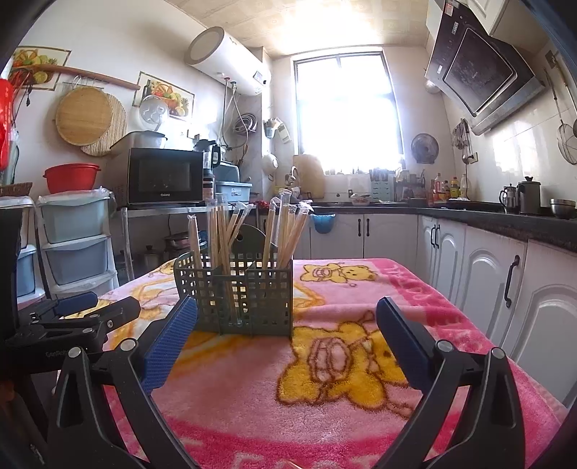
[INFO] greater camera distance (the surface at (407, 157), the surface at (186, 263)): The surface at (407, 157).
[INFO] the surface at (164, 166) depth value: 879 mm.
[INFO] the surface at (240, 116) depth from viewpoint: 1841 mm.
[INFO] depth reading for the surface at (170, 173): 906 mm.
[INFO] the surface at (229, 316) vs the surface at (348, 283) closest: The surface at (229, 316).
